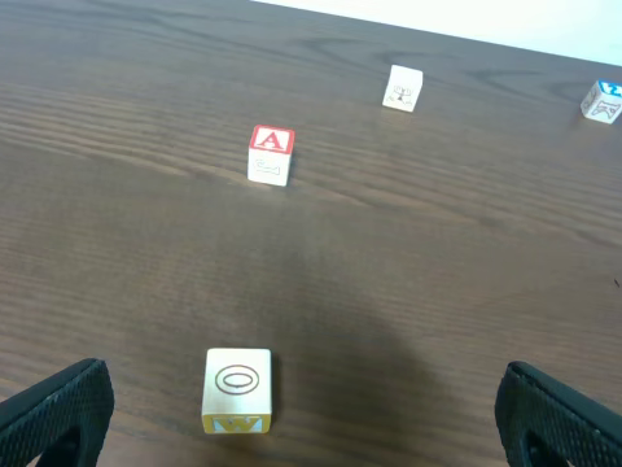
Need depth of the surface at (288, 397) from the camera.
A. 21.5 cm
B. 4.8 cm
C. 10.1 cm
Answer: A.
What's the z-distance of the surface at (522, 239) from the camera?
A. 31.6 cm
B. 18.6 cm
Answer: A.
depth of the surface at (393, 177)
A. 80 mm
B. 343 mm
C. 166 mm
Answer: B.
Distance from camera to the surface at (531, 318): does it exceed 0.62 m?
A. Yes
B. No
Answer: B.
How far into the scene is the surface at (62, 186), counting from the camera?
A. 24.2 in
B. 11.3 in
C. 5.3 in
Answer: B.
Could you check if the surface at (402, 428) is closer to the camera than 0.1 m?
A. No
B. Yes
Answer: A.
